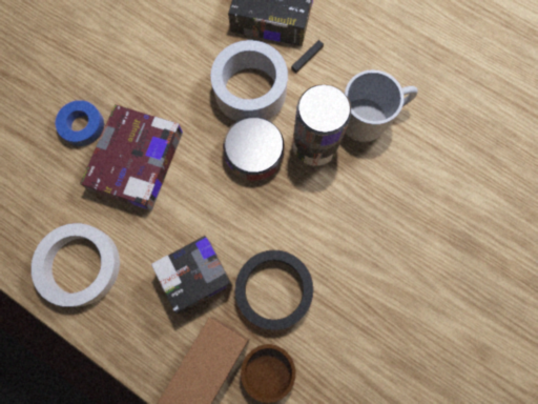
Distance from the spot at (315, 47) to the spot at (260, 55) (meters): 0.093 m
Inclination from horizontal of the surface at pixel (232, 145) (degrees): 0°
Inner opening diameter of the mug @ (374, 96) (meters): 0.070 m
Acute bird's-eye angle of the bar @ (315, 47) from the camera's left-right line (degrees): 46°
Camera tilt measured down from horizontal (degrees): 76°
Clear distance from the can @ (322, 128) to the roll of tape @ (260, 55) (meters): 0.041 m
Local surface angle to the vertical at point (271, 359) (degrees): 90°
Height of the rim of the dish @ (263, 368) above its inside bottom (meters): 0.023 m
